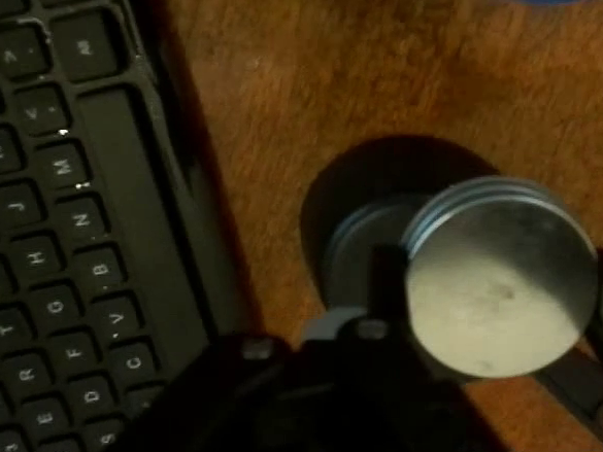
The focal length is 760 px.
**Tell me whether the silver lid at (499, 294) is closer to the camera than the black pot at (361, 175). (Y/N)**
Y

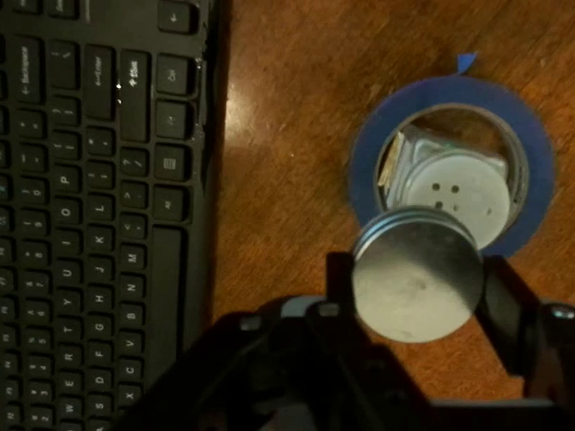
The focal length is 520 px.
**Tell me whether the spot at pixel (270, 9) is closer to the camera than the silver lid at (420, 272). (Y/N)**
N

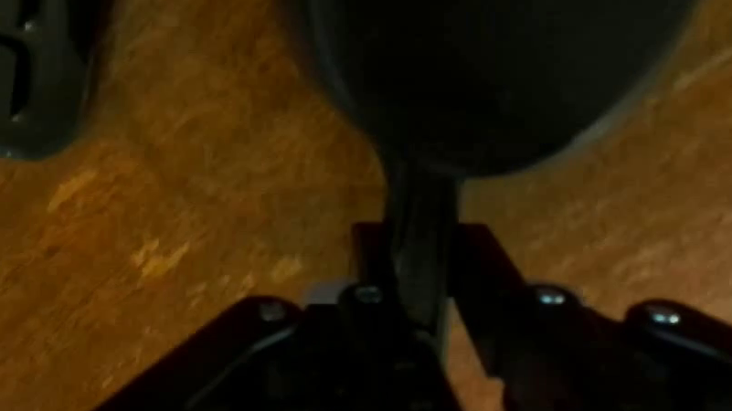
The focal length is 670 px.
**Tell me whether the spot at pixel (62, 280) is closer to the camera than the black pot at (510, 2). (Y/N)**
N

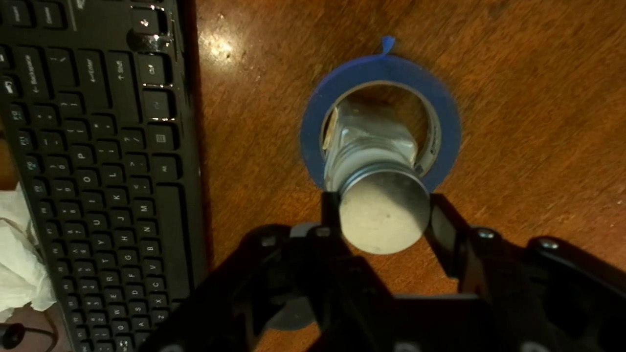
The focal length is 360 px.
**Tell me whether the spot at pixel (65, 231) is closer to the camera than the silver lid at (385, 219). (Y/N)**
N

